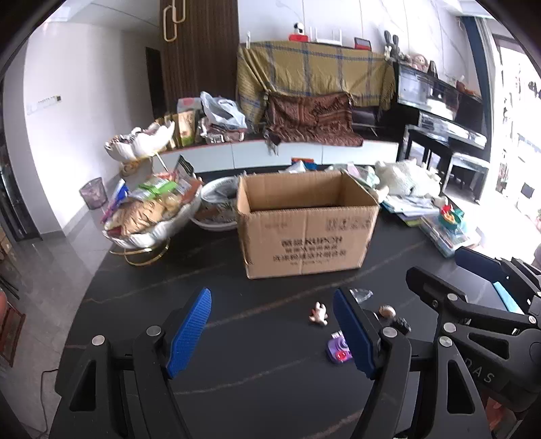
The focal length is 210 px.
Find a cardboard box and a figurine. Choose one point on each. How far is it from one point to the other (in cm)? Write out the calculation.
Cardboard box: at (305, 223), depth ~ 32.1 cm
Figurine: at (318, 316), depth ~ 31.9 cm
Offset across the image ~ 15.4 cm
Depth offset = 32.1 - 31.9 = 0.2 cm
Total distance = sqrt(offset across the image**2 + depth offset**2) = sqrt(15.4**2 + 0.2**2) = 15.4 cm
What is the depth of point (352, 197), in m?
0.404
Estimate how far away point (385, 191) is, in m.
0.553
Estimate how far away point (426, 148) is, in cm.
146.6
